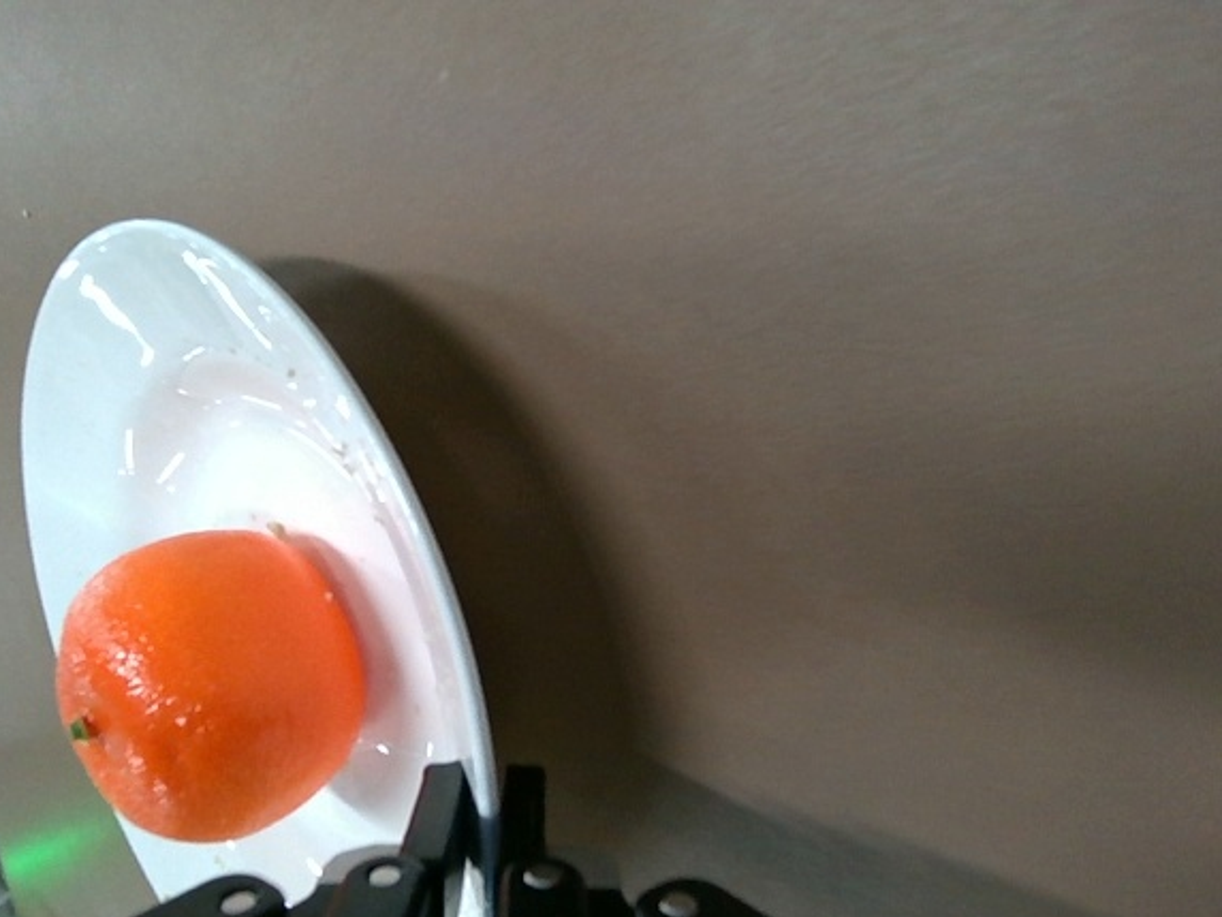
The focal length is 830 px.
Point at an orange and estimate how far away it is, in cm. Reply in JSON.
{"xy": [208, 682], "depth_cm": 18.5}
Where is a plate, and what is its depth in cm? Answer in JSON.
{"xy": [189, 405], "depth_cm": 22.3}
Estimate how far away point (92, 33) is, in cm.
23.9
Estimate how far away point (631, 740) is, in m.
0.166
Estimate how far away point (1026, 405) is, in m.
0.106
